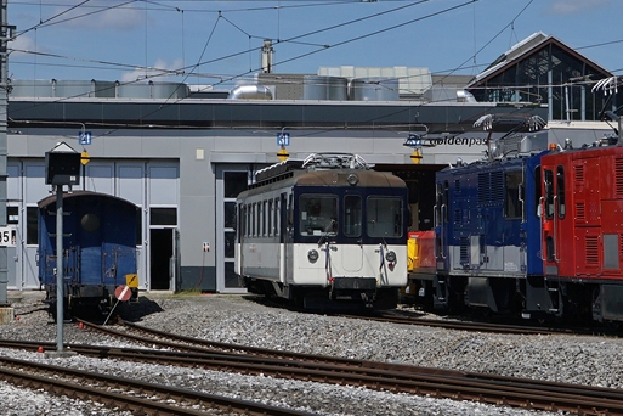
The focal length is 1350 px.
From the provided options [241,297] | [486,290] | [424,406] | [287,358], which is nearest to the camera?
[424,406]

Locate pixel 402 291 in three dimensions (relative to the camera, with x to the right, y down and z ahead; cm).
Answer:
(225, 205, 3320)

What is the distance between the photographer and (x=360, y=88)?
48225 millimetres

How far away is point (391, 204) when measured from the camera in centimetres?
3010

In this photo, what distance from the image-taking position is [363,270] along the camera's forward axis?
97.2 feet

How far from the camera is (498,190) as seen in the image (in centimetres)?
2688

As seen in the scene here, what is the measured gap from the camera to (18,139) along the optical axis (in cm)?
4245

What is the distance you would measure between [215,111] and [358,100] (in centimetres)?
586

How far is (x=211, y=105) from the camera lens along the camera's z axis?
43484mm

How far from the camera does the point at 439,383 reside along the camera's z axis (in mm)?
16630

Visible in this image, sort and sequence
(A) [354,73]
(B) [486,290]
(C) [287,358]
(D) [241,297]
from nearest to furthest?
(C) [287,358], (B) [486,290], (D) [241,297], (A) [354,73]

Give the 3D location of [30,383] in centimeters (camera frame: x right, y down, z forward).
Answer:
(-368, 231, 1780)

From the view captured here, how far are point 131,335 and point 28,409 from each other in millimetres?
12469

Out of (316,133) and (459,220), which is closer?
(459,220)

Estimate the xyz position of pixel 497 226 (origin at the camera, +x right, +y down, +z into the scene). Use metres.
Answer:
(3.72, 0.38, 26.89)

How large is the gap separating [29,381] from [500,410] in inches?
259

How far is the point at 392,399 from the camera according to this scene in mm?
15963

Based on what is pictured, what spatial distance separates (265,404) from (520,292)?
43.0ft

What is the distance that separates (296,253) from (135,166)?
597 inches

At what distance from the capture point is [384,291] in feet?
100

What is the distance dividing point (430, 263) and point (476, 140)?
7285 millimetres

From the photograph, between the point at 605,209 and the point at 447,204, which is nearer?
the point at 605,209

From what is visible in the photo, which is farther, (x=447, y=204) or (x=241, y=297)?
(x=241, y=297)
